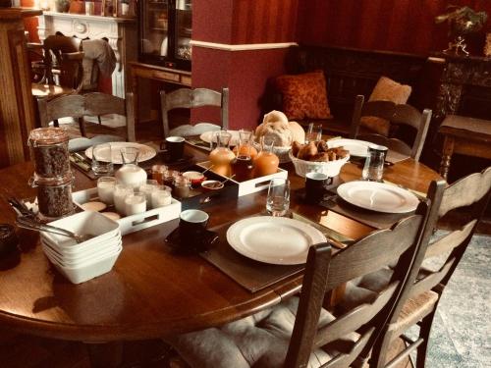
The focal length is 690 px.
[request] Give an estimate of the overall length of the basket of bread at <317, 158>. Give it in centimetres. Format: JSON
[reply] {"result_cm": 21}
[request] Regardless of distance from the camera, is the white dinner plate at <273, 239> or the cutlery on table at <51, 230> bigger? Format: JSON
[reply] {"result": "white dinner plate"}
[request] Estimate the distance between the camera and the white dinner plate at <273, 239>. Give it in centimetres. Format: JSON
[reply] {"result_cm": 198}
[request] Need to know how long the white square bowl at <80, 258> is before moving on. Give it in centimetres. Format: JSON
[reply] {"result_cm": 18}
